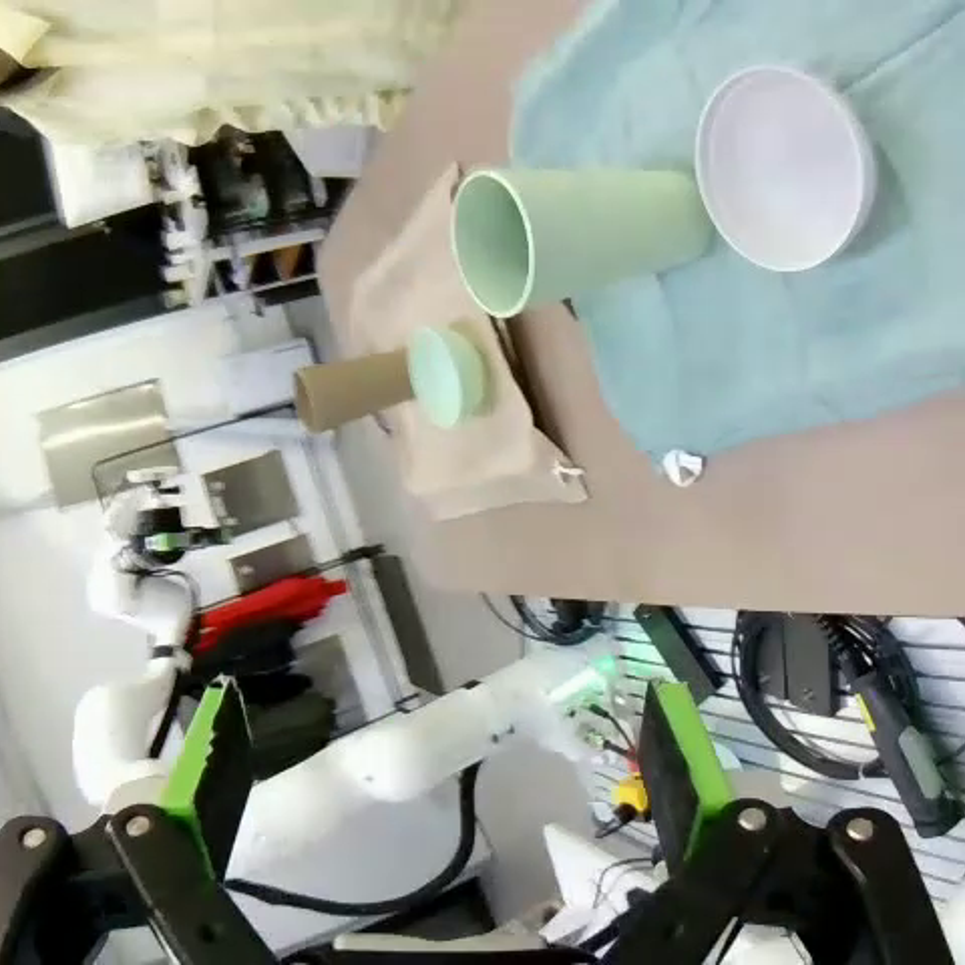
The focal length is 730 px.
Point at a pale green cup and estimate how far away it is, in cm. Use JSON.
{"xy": [539, 236], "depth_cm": 37.4}
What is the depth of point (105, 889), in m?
0.090
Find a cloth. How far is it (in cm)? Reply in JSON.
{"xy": [722, 352], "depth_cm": 47.1}
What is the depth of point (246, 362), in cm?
415.1
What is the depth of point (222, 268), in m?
3.405
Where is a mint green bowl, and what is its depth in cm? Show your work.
Location: (447, 366)
Edge pixels: (439, 329), (458, 424)
Size in the image = sqrt((458 - 439)**2 + (424 - 329)**2) = 97 px
Real size ~ 10.3 cm
Distance = focal length * real size / size in the image = 730 * 10.3 / 97 = 77.5 cm
